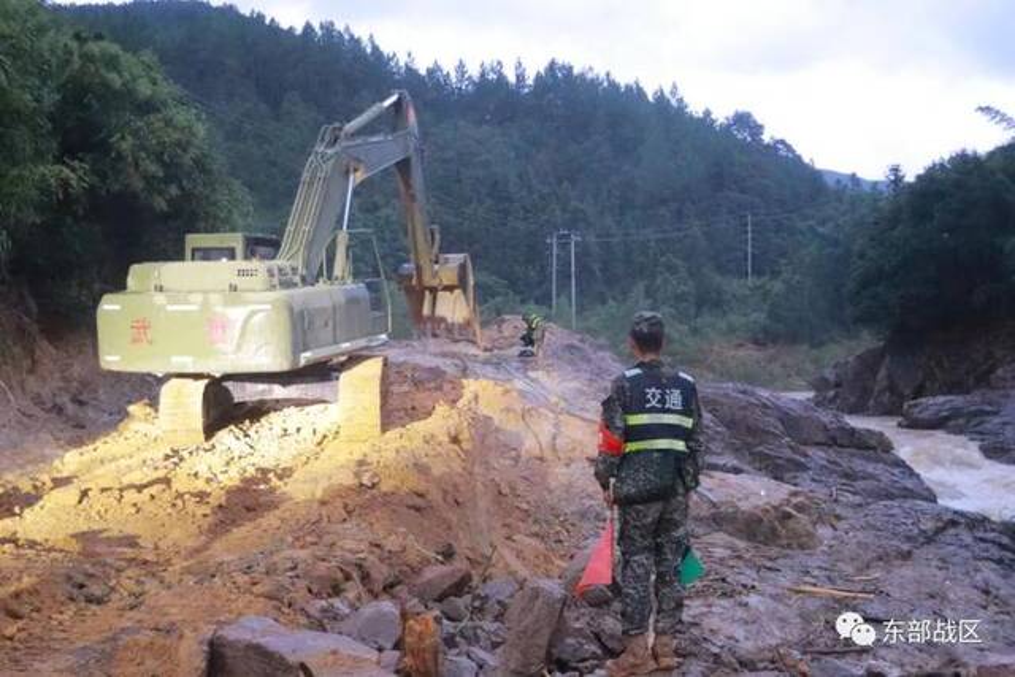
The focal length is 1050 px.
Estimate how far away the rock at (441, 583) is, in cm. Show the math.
Edges: (410, 593), (470, 571)
Real span ≈ 38.8 cm
Apparent span = √((470 − 410)² + (593 − 571)²) = 64 px
Depth = focal length × real span ÷ apparent span = 1050 × 38.8 ÷ 64 = 636.6 cm
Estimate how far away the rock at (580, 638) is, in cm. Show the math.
Edges: (575, 608), (575, 668)
Real span ≈ 31.9 cm
Apparent span = 668 − 608 = 60 px
Depth = focal length × real span ÷ apparent span = 1050 × 31.9 ÷ 60 = 558.2 cm
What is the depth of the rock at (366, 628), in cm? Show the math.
Edges: (338, 625), (401, 625)
Real span ≈ 32.3 cm
Apparent span = 401 − 338 = 63 px
Depth = focal length × real span ÷ apparent span = 1050 × 32.3 ÷ 63 = 538.3 cm
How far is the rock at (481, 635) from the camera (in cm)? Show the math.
Edges: (458, 629), (504, 639)
Real span ≈ 25.8 cm
Apparent span = √((504 − 458)² + (639 − 629)²) = 47 px
Depth = focal length × real span ÷ apparent span = 1050 × 25.8 ÷ 47 = 576.4 cm
